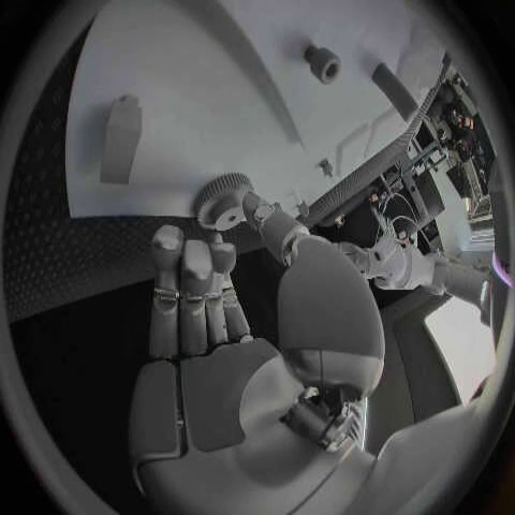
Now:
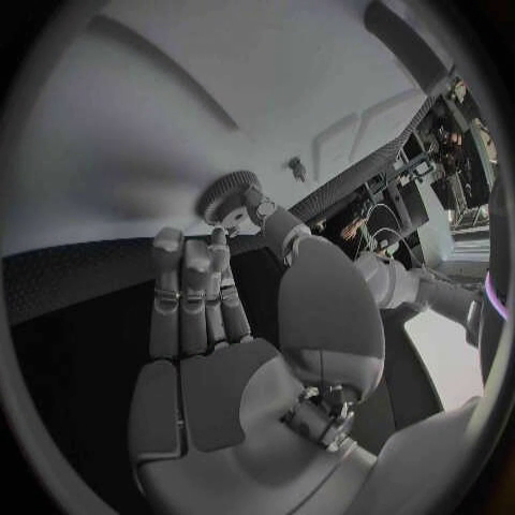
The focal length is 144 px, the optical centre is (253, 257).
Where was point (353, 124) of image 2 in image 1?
[366, 132]
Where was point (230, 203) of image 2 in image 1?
moved
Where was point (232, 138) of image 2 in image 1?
[290, 149]
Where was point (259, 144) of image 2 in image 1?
[304, 152]
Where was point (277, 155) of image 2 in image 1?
[313, 158]
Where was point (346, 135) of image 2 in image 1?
[361, 140]
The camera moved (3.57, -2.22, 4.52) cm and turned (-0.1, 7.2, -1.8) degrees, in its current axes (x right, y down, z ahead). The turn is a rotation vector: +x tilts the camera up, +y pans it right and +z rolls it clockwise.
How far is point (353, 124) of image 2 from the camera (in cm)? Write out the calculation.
In image 1: (366, 132)
Lens distortion: too large to triangulate
Depth ≈ 9.7 cm
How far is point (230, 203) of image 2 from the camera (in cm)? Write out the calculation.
In image 1: it moved, so can't triangulate
Depth ≈ 11.8 cm
